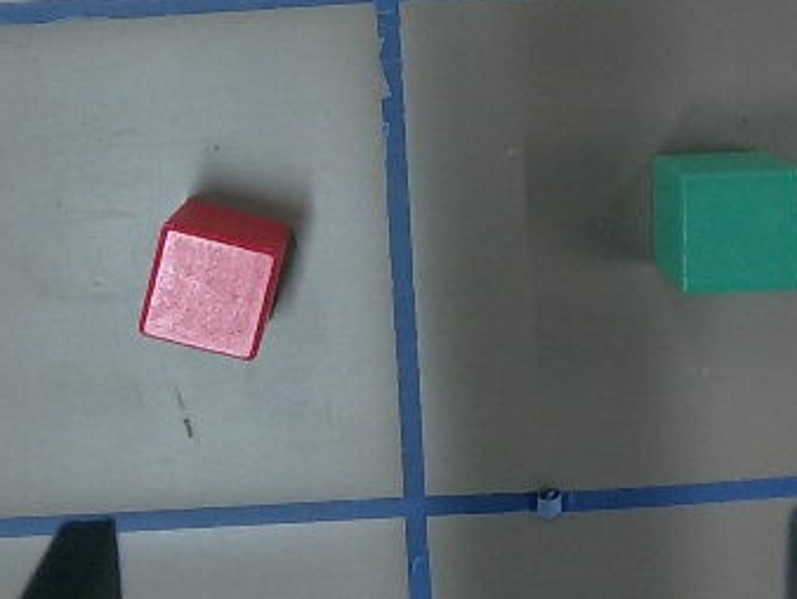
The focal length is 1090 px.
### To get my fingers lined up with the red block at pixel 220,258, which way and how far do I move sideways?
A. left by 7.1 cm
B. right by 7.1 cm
A.

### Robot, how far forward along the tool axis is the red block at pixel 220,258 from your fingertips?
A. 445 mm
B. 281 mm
B.

